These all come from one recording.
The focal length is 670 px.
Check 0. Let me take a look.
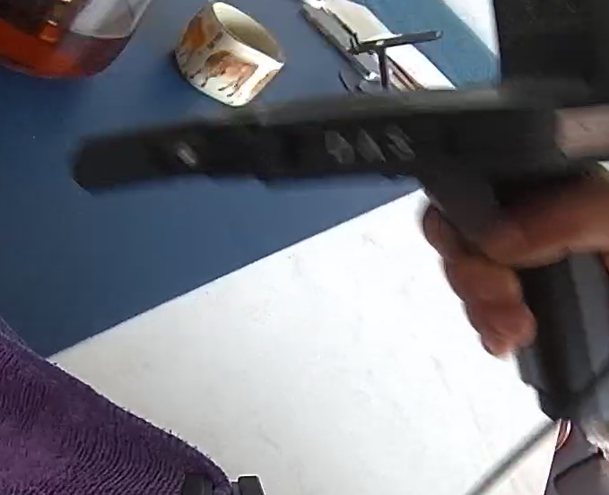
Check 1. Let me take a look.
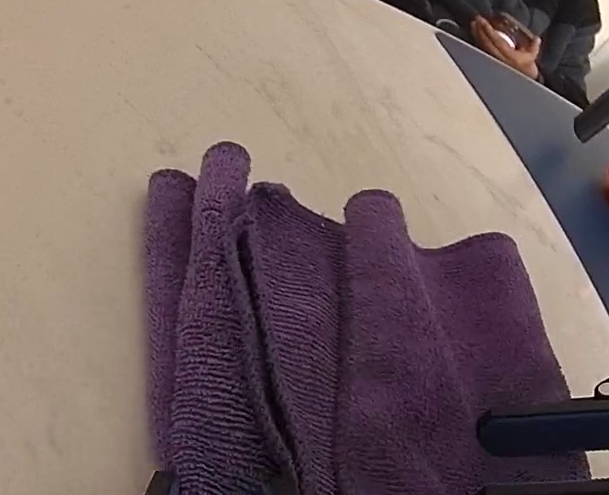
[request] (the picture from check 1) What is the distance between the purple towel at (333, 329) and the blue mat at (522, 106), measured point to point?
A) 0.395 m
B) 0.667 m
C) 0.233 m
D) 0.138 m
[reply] A
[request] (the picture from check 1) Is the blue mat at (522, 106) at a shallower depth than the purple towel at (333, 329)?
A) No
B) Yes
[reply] A
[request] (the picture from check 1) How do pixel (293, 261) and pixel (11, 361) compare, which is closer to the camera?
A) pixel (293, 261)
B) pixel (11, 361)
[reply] B
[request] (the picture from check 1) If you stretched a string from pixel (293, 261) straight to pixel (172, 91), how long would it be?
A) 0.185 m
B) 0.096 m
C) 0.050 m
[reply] B
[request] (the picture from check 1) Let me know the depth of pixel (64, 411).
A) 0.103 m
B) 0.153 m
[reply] B
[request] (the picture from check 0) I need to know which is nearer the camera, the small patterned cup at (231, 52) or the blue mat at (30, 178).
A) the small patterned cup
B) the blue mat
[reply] B
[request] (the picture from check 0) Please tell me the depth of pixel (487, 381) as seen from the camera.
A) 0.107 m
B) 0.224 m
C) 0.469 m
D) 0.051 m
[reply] C
